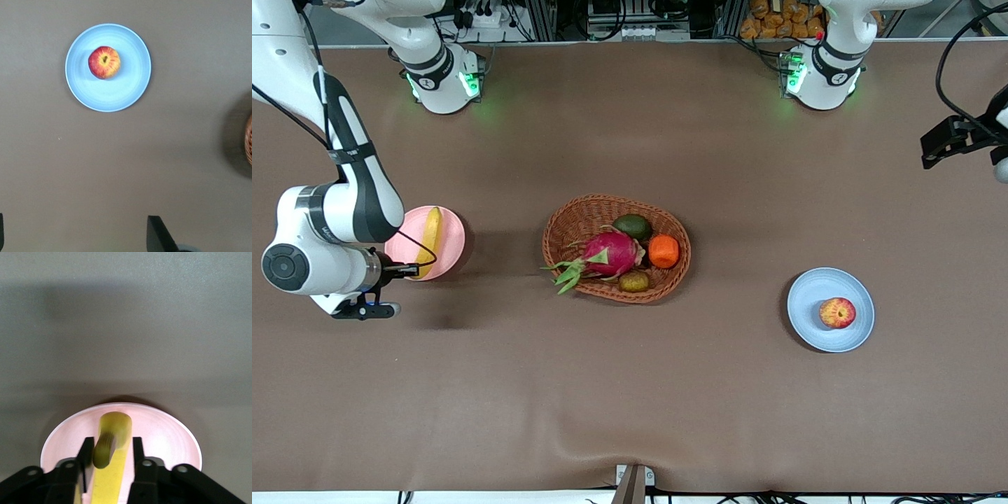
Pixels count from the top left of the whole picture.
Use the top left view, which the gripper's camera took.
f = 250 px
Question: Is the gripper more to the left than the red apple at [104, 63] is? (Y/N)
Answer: Y

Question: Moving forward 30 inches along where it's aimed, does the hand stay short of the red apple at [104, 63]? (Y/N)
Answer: N

